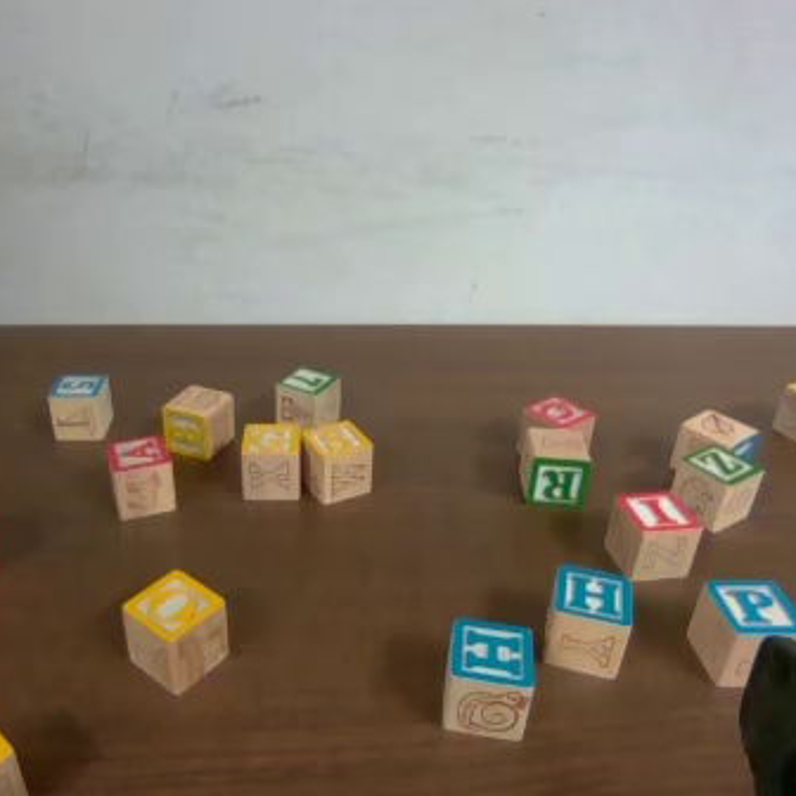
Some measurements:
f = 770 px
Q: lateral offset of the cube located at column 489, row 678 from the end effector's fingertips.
0.061 m right.
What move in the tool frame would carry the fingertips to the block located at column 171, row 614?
0.057 m left, 0.126 m down and 0.167 m forward.
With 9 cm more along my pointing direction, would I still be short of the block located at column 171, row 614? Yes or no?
Yes.
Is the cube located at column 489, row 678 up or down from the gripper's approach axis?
Down.
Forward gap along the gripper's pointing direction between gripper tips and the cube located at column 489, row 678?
Roughly 0.136 m.
